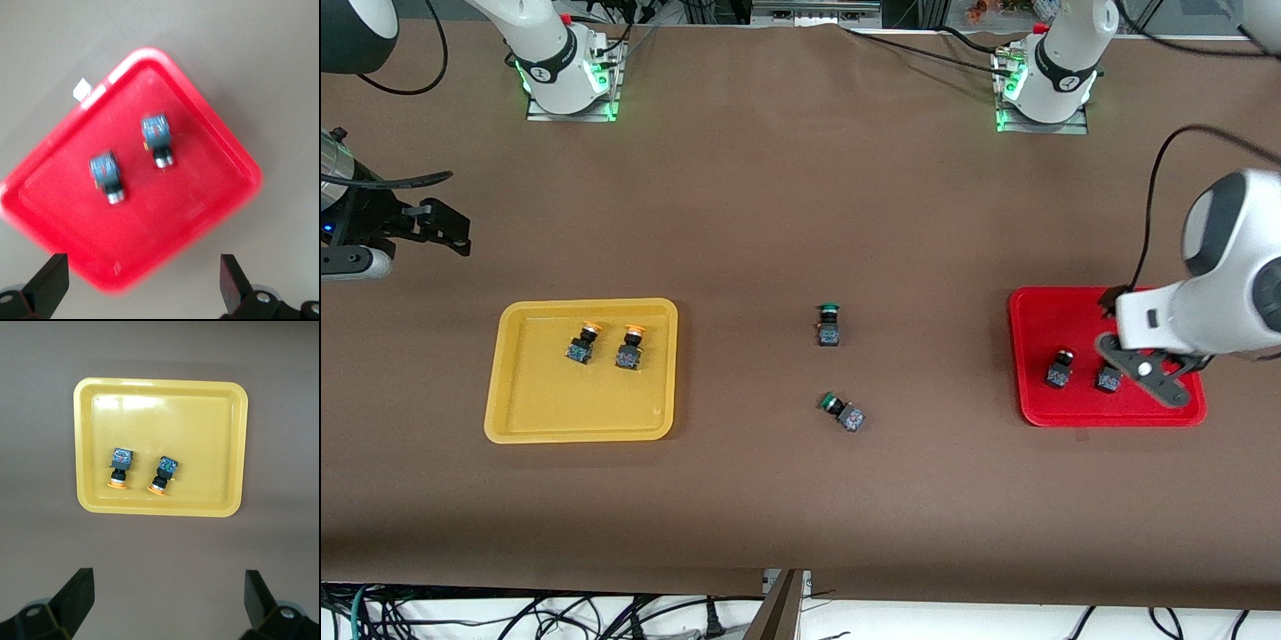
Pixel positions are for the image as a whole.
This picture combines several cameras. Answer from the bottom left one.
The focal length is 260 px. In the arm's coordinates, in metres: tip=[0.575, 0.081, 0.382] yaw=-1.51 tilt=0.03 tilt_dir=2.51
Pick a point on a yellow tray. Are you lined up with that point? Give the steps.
Yellow tray: at (174, 413)
Where the gripper would land: (186, 484)
Offset right in the picture ≈ -0.022 m
Offset up in the picture ≈ 0.145 m
Picture right, in the arm's axes = (cos(yaw), sin(yaw)) = (cos(-1.51), sin(-1.51)) = (0.061, -0.998)
Picture up, in the arm's axes = (-sin(yaw), cos(yaw)) = (0.998, 0.061)
Move = offset right × picture right + offset up × picture up = -0.022 × (0.061, -0.998) + 0.145 × (0.998, 0.061) = (0.143, 0.031) m
New position = tip + move = (0.575, 0.081) + (0.143, 0.031) = (0.718, 0.112) m
Length of the move = √(0.143² + 0.031²) = 0.146 m
Lined up (within 0.02 m)? 0.146 ≥ 0.02, so no
